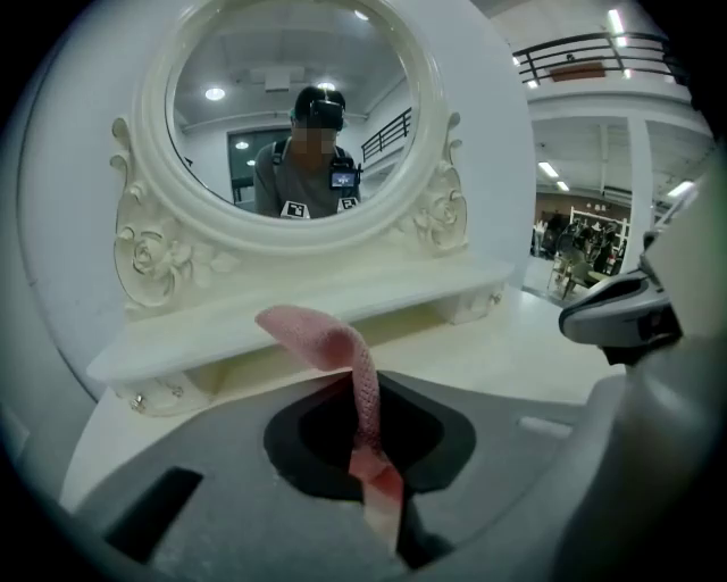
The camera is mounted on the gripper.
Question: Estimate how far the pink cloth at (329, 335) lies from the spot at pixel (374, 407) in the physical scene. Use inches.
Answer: 1.9 in

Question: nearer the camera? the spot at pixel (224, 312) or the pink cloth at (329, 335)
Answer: The pink cloth at (329, 335)

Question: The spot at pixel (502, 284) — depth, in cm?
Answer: 27.5 cm

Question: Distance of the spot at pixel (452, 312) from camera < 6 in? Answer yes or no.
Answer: No

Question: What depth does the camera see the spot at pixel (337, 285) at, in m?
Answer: 0.259 m

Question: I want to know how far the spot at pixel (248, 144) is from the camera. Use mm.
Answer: 1104 mm

